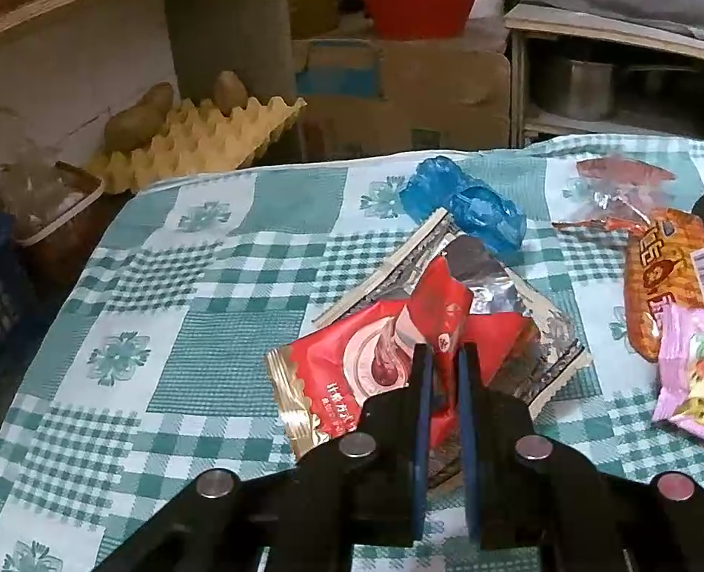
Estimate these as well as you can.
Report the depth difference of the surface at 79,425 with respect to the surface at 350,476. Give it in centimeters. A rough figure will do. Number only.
15
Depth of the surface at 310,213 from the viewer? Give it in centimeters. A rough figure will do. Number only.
35
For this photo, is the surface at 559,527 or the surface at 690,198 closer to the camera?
surface at 559,527
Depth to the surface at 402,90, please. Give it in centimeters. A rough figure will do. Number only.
65
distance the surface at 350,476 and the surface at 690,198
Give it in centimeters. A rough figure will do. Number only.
38
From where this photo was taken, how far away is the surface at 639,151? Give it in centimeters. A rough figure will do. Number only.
34
